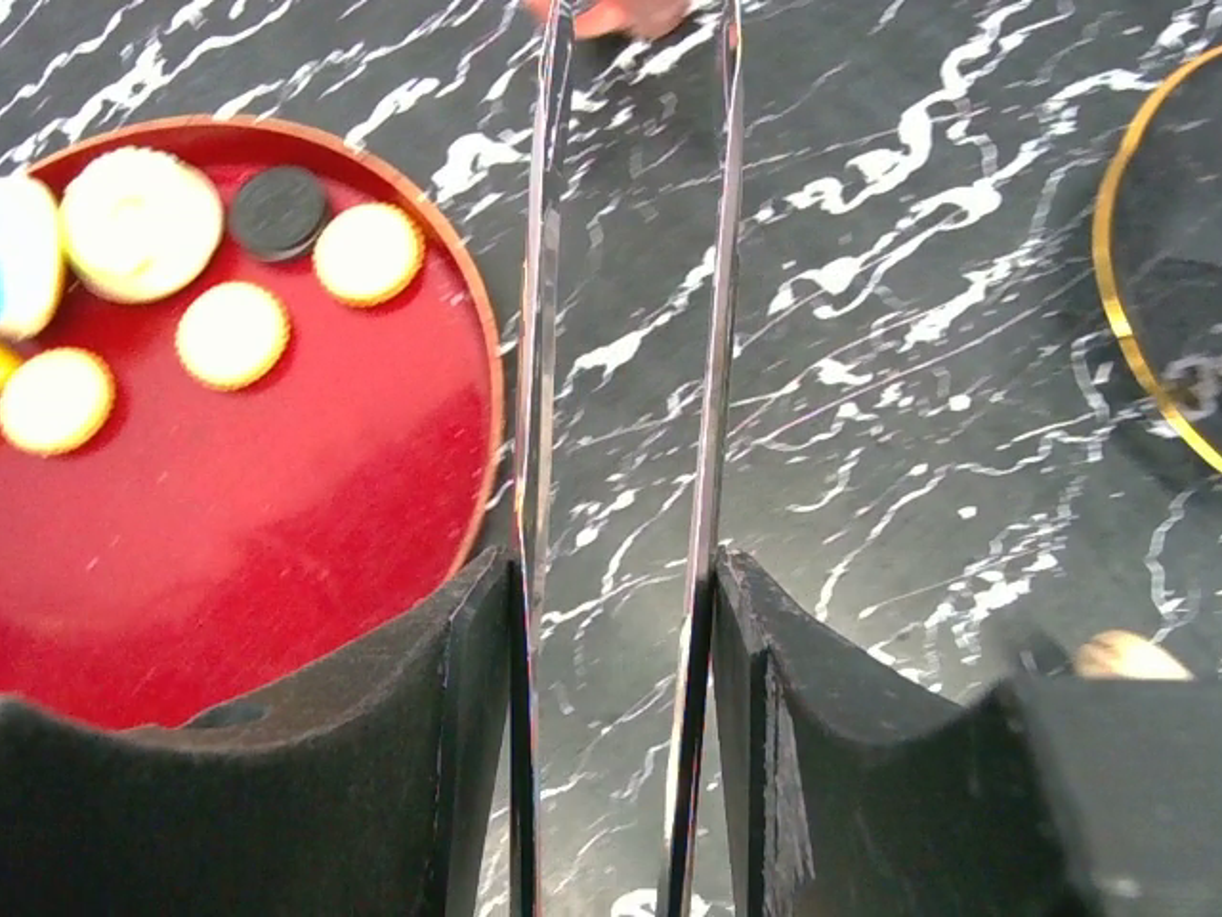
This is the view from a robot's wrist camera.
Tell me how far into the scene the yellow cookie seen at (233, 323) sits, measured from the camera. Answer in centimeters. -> Around 37 centimeters.
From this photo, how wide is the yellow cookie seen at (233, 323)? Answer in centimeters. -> Approximately 5 centimeters.
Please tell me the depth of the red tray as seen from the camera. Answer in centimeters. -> Roughly 36 centimeters from the viewpoint.
